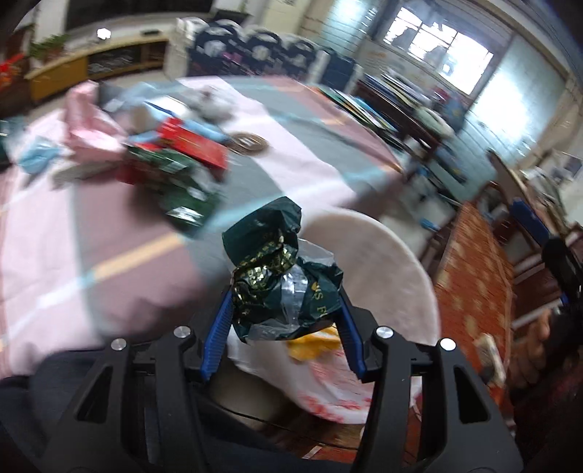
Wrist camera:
What distance is there between the point at <427, 233> and the point at <444, 90> in inches? Answer: Looks like 100.8 in.
Could you work out the distance between the point at <473, 223> and the point at <237, 253> in inches? Answer: The distance is about 47.0 in.
Out of the point at <218, 209> and the point at <132, 255>, which one is the farther away? Answer: The farther one is the point at <218, 209>.
Can you tell how far the point at <444, 90> is from the camera in inches? Answer: Roughly 81.2 in from the viewpoint.
